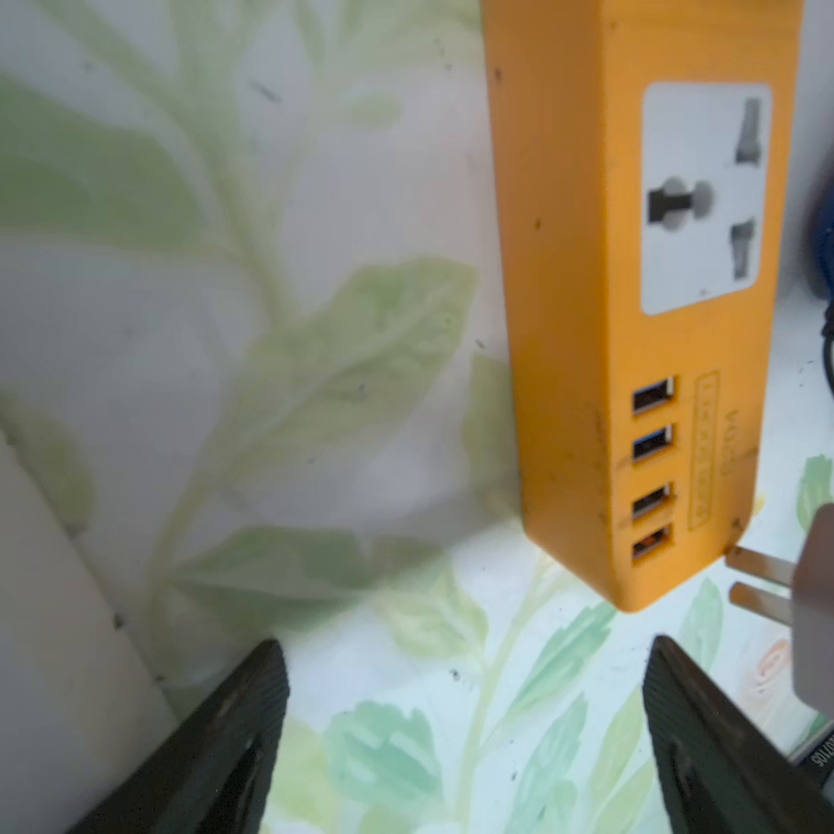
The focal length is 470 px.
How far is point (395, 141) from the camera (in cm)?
8.5
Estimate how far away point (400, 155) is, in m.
0.086
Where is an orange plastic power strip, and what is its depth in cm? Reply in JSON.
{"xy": [640, 94], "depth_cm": 7.3}
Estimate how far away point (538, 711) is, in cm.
14.3
